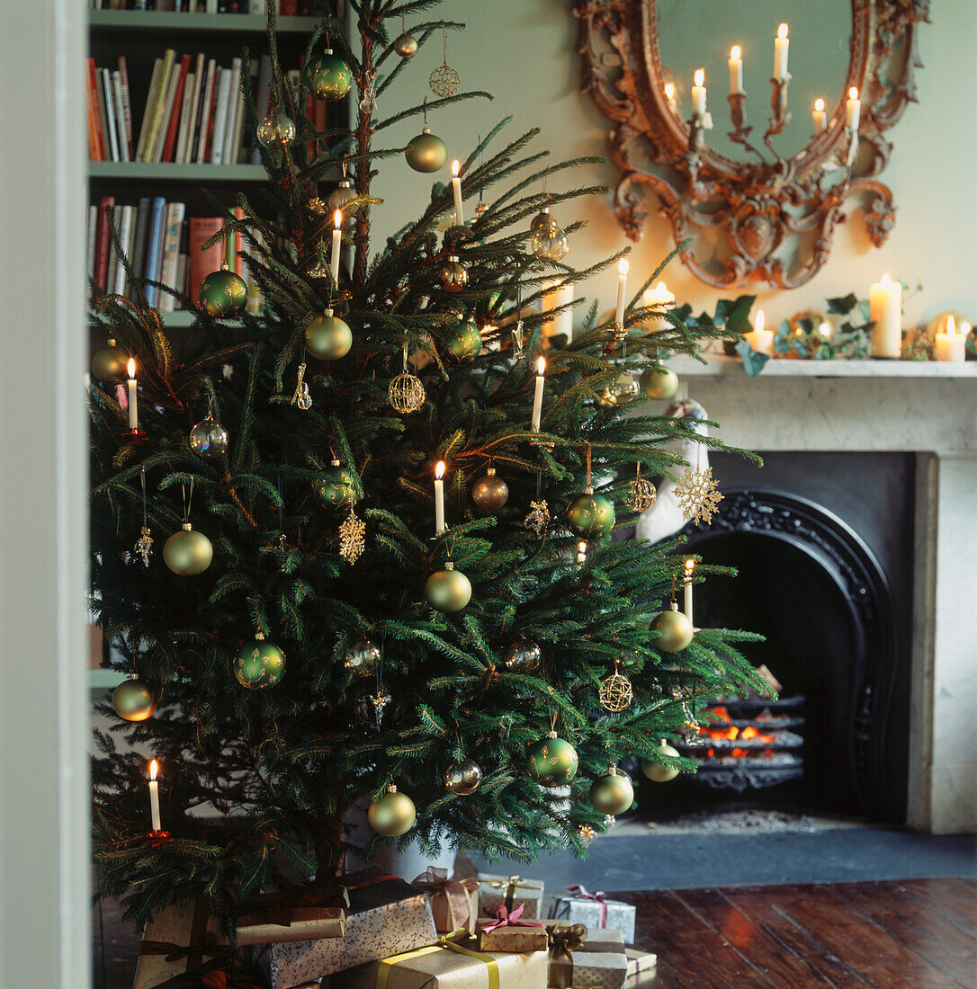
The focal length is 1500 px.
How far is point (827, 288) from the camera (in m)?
3.186
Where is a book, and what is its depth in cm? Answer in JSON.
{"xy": [155, 247], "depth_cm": 295.1}
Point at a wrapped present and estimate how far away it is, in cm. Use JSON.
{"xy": [294, 915], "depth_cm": 220.0}
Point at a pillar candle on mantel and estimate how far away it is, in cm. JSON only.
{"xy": [886, 317], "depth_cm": 307.6}
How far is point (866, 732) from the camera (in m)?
3.336
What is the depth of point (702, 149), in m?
3.063
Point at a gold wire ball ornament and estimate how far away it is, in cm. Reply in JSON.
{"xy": [444, 75], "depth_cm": 218.8}
